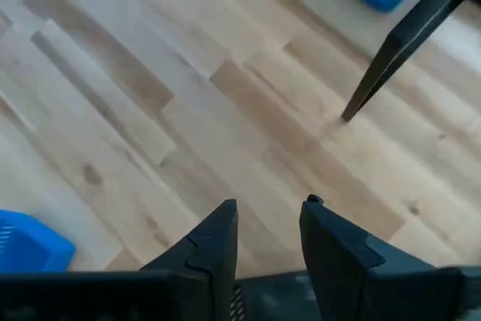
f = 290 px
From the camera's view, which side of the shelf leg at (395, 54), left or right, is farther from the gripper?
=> right
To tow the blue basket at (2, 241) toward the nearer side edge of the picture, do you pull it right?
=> no
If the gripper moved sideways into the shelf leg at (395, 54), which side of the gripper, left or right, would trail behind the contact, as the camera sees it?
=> left
